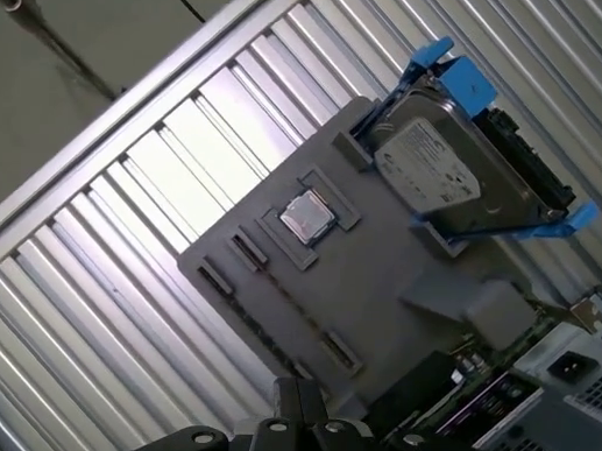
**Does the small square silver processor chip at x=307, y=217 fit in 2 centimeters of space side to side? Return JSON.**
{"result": false}

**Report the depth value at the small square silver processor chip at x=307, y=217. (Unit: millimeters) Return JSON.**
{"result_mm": 357}

